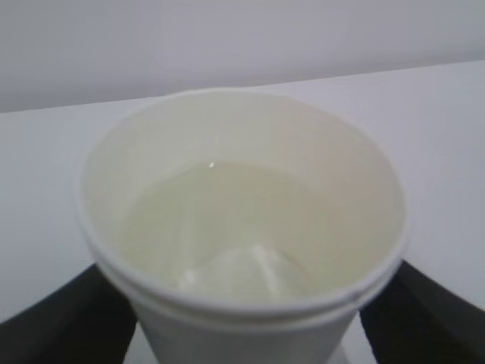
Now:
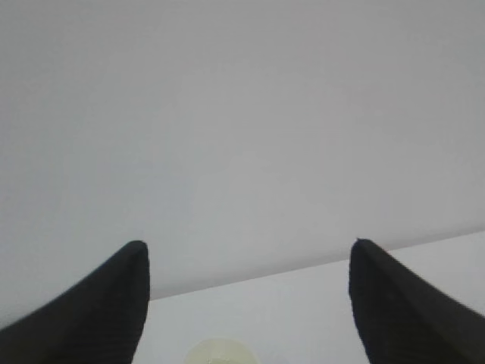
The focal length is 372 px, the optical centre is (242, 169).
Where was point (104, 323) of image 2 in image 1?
on the gripper
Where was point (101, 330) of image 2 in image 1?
on the gripper
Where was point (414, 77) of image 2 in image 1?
out of view
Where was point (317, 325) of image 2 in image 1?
[415, 158]
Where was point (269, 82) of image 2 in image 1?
out of view
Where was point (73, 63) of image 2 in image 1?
out of view
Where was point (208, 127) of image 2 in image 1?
out of view
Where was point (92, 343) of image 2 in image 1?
on the gripper
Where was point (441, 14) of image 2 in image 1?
out of view
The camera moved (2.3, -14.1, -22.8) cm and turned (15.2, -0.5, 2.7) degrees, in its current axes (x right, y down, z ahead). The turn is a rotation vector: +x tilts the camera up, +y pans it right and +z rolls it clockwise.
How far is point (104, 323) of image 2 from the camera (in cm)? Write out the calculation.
In image 1: it moves with the camera, so can't triangulate
Depth ≈ 8.3 cm
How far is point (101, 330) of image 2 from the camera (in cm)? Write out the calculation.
In image 1: it moves with the camera, so can't triangulate
Depth ≈ 8.2 cm
